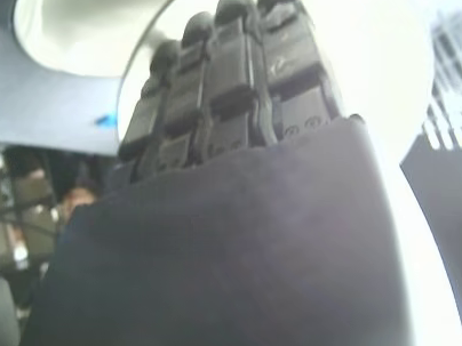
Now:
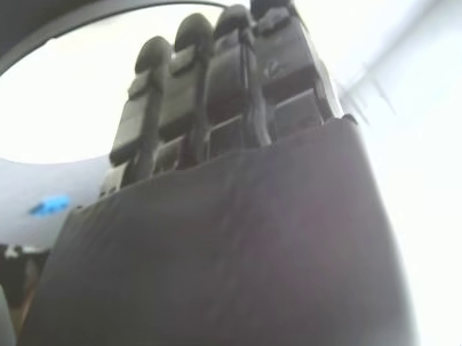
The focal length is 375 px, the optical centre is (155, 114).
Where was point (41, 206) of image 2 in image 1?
[106, 117]
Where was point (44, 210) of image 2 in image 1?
[108, 122]
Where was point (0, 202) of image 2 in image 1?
[63, 113]
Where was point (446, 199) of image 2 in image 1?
out of view
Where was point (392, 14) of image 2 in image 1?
out of view
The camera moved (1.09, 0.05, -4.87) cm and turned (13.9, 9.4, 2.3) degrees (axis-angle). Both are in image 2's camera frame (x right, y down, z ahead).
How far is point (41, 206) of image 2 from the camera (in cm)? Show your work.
Same point in image 1: (106, 117)
Lens distortion: small
With the camera's turn undone = (106, 117) rotated by (-13.9, -9.4, -2.3) degrees = (40, 215)
Parallax in y = 215 − 206 = 9 px, too small to triangulate
Estimated depth ≈ 52.3 cm
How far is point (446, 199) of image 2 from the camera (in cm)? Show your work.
Same point in image 1: out of view, so can't triangulate
Estimated depth ≈ 52.0 cm
